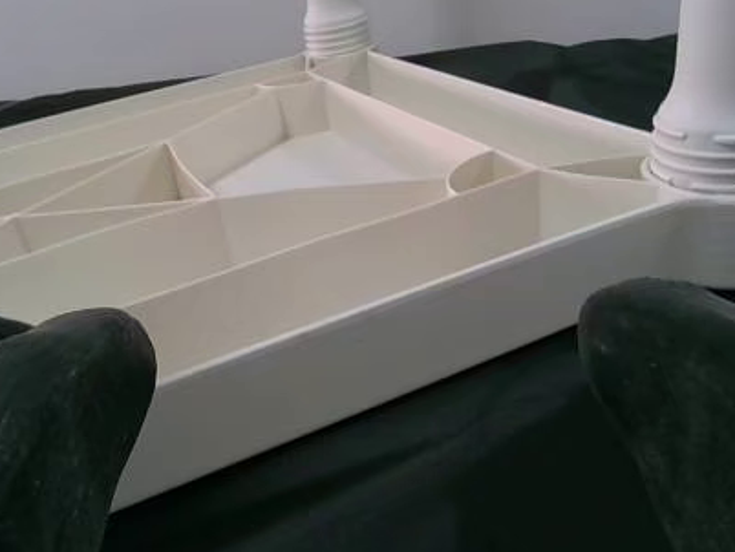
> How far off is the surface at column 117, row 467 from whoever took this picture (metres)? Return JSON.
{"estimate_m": 0.088}
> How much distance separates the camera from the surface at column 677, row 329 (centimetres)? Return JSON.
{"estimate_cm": 8.1}
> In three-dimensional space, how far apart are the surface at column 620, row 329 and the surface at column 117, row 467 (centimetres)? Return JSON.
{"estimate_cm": 6.3}
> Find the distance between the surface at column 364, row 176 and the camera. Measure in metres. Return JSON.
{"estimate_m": 0.400}
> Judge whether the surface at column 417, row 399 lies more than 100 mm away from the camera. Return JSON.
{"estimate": true}
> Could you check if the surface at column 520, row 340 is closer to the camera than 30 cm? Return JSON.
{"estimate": true}
